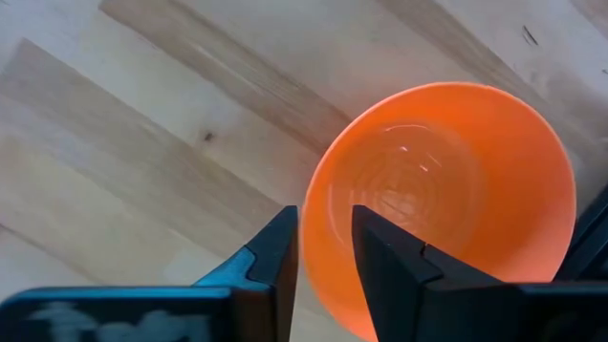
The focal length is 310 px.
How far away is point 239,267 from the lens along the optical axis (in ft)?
0.210

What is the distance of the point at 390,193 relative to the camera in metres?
0.169

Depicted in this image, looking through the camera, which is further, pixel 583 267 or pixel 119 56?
pixel 583 267

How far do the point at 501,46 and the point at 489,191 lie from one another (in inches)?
3.00

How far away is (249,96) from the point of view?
0.510ft

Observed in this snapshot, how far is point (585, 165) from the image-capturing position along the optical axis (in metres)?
0.180

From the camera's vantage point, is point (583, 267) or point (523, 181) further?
point (583, 267)

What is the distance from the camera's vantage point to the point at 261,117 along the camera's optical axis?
0.158 m

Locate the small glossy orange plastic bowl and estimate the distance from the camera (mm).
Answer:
(447, 199), 169 mm

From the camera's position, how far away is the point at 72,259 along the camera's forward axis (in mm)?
164

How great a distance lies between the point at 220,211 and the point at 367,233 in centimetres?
10.1

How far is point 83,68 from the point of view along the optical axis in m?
0.146

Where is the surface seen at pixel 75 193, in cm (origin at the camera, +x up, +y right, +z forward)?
(-1.2, -11.7, 15.7)

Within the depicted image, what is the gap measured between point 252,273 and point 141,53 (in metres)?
0.133

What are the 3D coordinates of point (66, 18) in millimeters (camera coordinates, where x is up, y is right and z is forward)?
(70, -109, 141)

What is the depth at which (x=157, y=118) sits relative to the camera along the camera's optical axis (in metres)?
0.154

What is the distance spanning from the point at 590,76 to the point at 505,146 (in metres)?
0.079
